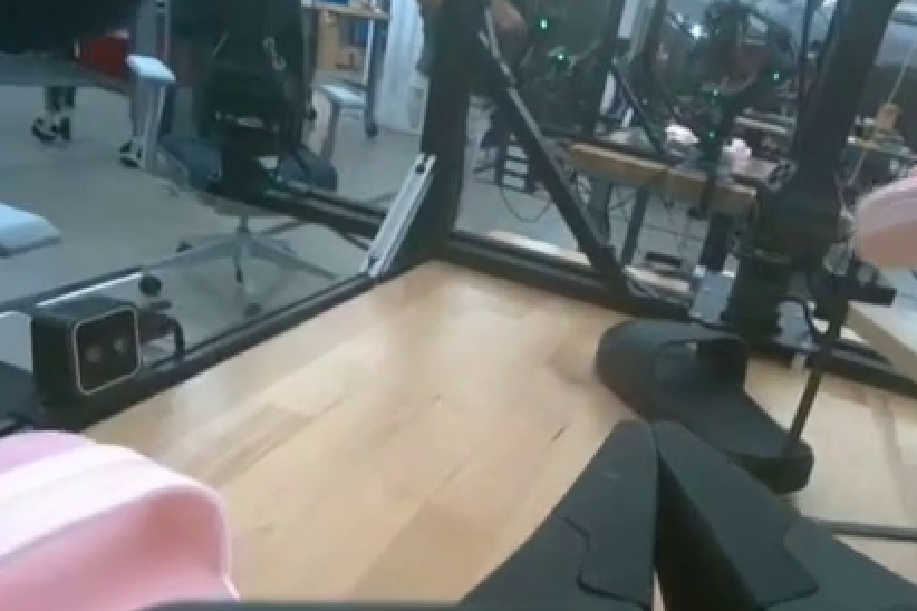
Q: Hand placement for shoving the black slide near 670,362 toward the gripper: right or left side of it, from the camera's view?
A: Right
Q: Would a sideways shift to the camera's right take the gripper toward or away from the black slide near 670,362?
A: Toward
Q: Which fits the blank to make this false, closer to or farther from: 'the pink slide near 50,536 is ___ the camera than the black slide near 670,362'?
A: Farther from
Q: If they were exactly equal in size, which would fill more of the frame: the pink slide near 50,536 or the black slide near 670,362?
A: The pink slide
